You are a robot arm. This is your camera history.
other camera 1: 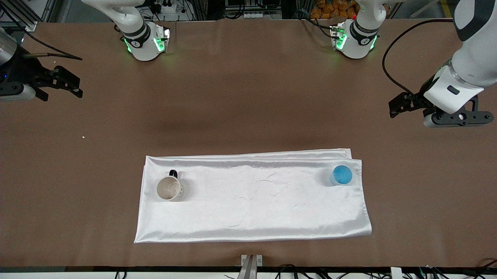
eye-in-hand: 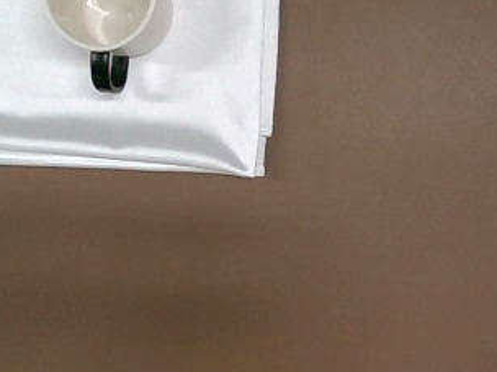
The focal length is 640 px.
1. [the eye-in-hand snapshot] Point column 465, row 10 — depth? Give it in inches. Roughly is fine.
23 inches
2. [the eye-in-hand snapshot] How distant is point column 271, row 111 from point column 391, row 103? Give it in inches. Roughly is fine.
4 inches
